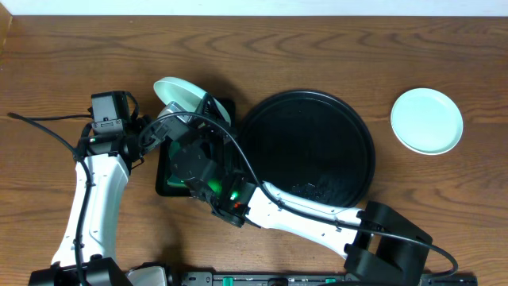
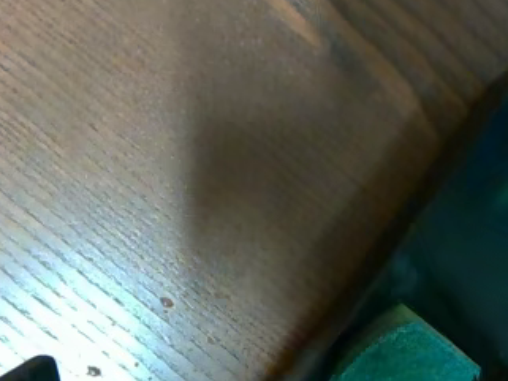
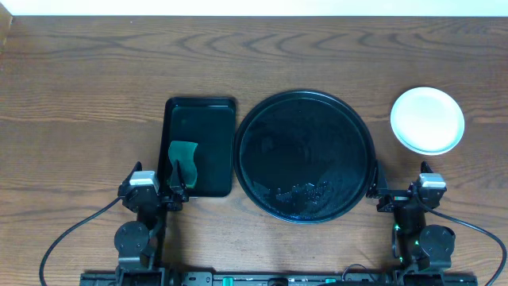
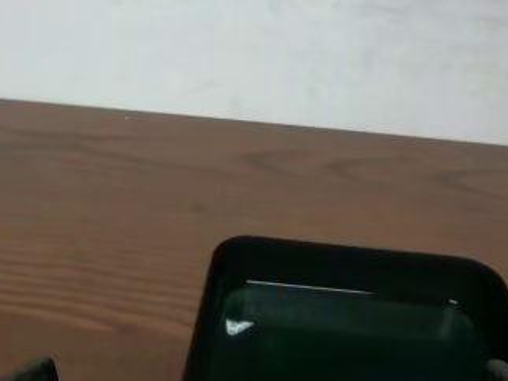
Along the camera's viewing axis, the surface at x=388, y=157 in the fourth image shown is 55.7 centimeters out.
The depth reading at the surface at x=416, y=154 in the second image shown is 21.3 centimeters.
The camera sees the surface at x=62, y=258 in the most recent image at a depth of 37.9 centimeters.
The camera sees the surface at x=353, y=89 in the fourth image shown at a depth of 59.0 centimeters.
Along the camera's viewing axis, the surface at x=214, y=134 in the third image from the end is 20.5 centimeters out.
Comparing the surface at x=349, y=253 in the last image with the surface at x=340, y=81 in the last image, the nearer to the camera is the surface at x=349, y=253 in the last image.
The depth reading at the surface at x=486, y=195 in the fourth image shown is 50.0 centimeters.
